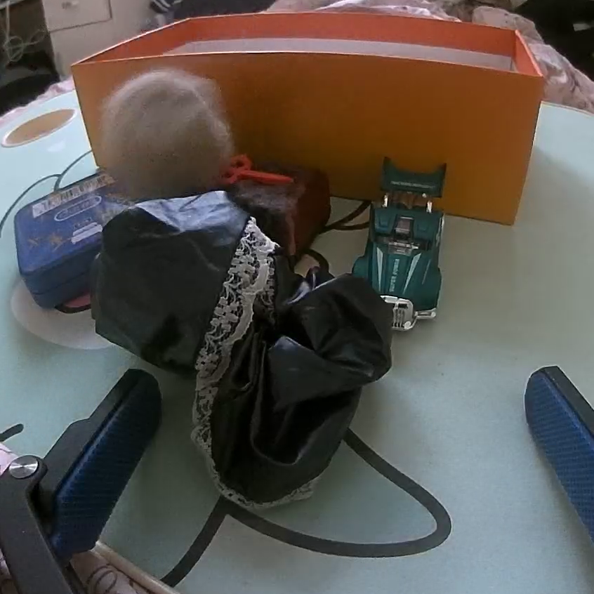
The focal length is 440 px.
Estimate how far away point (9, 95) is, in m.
1.230
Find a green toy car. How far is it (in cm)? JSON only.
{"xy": [399, 260], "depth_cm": 13.4}
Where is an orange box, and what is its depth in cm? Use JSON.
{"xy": [336, 93], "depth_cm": 16.4}
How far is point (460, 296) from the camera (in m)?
0.148
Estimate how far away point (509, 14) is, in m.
0.981
